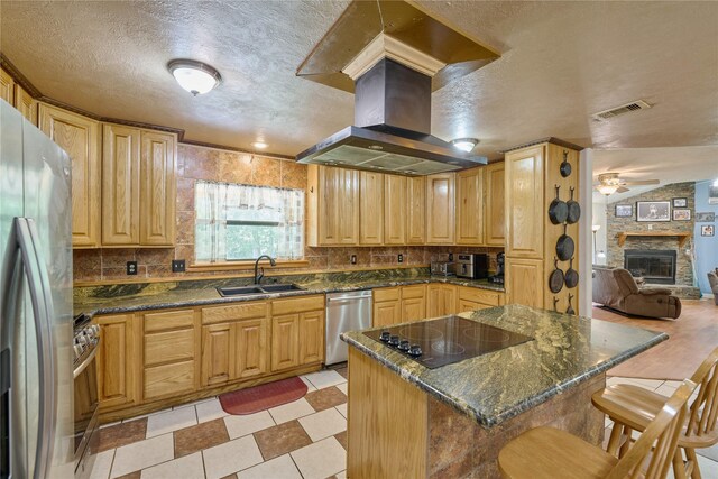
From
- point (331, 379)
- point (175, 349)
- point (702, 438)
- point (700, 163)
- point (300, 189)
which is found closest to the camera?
point (702, 438)

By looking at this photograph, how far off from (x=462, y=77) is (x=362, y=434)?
2054 millimetres

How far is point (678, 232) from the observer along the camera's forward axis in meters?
7.90

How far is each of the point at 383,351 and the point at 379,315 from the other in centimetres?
223

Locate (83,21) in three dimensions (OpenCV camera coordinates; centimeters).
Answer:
(-122, -97, 144)

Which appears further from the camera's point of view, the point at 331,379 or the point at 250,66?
the point at 331,379

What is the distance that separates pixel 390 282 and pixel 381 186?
1196 millimetres

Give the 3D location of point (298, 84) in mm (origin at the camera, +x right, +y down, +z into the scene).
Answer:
(-371, -958, 2006)

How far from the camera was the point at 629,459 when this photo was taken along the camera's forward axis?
93 cm

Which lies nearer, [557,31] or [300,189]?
[557,31]

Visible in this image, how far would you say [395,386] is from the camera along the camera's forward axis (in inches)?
58.1

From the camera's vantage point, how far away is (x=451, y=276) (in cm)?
436

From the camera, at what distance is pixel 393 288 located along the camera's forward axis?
12.5ft

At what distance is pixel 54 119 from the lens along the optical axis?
2.25 m

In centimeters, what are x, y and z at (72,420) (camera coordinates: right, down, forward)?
(-116, 73, 132)

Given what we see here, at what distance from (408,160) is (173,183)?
2.26 m

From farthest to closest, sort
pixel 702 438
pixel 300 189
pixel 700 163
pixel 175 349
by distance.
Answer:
pixel 700 163
pixel 300 189
pixel 175 349
pixel 702 438

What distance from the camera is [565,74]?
1.85 metres

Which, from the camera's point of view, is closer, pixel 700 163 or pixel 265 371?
pixel 265 371

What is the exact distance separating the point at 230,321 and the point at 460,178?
3.19 meters

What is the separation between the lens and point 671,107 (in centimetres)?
229

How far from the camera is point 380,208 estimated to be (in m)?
4.08

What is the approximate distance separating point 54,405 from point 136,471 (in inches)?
56.4
